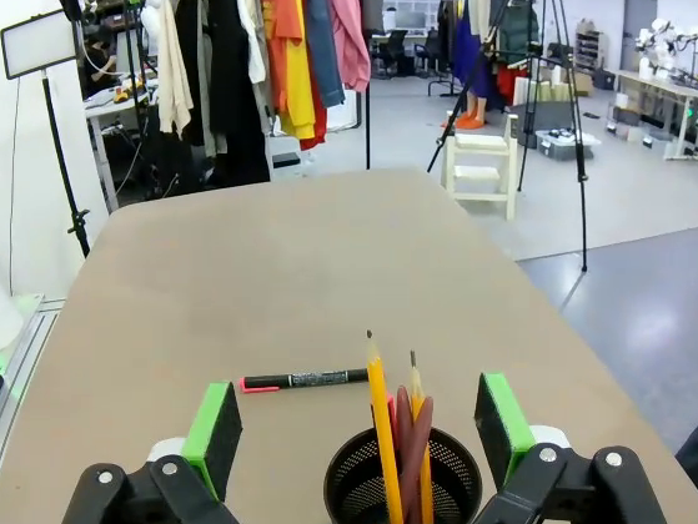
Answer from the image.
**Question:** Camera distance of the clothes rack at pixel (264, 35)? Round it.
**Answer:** around 160 cm

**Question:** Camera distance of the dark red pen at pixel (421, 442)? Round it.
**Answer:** around 23 cm

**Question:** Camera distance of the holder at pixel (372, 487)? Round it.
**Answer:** around 27 cm

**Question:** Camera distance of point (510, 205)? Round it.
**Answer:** around 273 cm

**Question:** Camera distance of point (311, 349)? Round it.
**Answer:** around 45 cm

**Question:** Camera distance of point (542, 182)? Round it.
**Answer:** around 323 cm

